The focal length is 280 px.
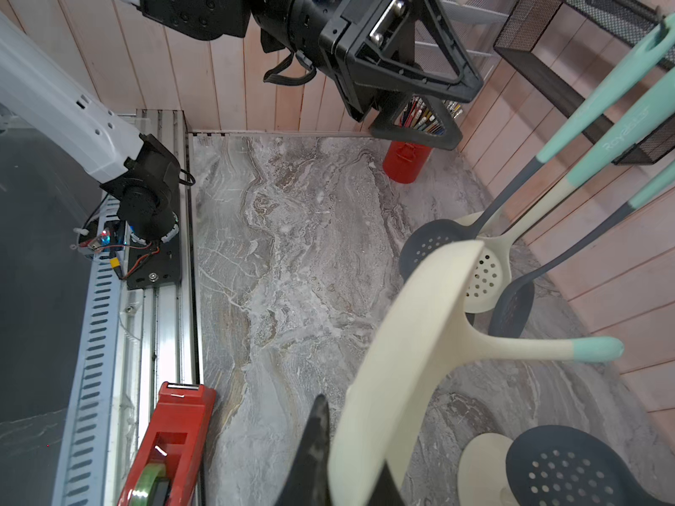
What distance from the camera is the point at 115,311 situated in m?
0.407

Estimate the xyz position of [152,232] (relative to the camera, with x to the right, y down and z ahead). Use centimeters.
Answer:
(-28.8, -2.9, 44.4)

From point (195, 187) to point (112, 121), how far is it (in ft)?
0.756

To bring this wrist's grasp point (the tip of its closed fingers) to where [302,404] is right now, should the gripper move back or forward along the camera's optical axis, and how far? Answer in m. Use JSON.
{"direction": "forward", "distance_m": 0.299}

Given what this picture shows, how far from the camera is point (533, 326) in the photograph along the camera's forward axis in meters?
0.543

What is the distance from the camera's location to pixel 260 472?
0.346 meters

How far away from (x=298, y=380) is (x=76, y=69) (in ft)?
2.186

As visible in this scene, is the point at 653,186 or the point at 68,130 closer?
the point at 653,186

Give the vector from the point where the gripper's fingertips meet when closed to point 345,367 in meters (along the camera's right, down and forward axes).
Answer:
(0.010, 0.113, 0.336)

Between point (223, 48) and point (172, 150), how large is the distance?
0.216 metres

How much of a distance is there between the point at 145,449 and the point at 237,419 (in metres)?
0.103

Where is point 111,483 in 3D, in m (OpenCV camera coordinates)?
(-0.248, 0.236, 0.316)

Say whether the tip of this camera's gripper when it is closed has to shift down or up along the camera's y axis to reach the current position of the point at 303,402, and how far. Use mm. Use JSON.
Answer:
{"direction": "down", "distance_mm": 143}

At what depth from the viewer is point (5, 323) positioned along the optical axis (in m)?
0.372

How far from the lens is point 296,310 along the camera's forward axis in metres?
0.464

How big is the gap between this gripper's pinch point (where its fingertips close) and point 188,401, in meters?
0.301

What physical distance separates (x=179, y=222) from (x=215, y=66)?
0.325 metres

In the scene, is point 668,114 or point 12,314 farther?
point 12,314

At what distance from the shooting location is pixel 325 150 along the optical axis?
0.685m

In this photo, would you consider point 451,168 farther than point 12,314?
Yes

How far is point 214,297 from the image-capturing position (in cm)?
44.8

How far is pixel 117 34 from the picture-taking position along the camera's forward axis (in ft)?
1.646

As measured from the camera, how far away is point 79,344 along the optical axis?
1.241ft

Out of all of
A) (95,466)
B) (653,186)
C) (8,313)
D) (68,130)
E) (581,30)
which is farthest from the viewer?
(581,30)

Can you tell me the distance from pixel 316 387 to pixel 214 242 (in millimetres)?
284

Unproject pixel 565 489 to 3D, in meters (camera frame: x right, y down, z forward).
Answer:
(0.232, 0.223, 0.286)

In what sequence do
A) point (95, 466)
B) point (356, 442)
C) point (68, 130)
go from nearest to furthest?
1. point (356, 442)
2. point (68, 130)
3. point (95, 466)
